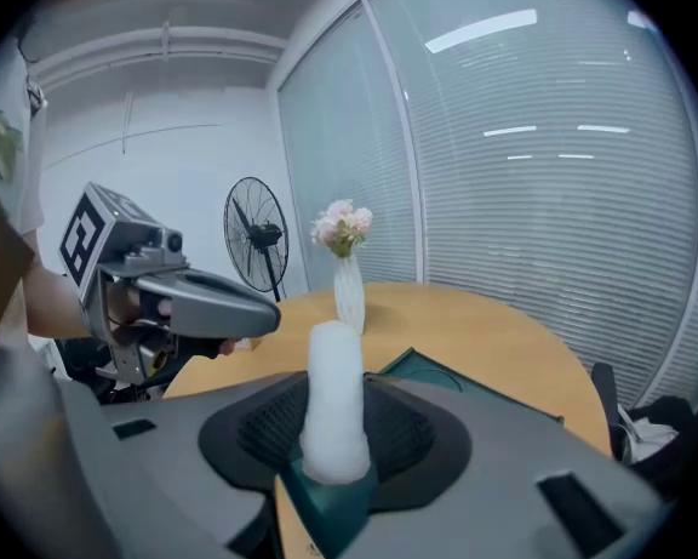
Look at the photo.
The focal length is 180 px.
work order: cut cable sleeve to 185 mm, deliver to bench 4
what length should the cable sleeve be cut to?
185 mm

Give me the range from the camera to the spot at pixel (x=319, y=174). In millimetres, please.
1153 millimeters.

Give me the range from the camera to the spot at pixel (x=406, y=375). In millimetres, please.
253 millimeters.

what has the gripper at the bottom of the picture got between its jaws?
a white, roughly cylindrical object

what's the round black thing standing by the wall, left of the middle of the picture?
it's a black fan on a stand.

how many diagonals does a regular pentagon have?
a regular pentagon has five diagonals.

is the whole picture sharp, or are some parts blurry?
some parts are blurry, like the bottom left

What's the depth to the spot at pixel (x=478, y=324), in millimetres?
454 millimeters.

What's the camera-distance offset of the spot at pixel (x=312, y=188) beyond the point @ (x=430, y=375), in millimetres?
1015 millimeters.

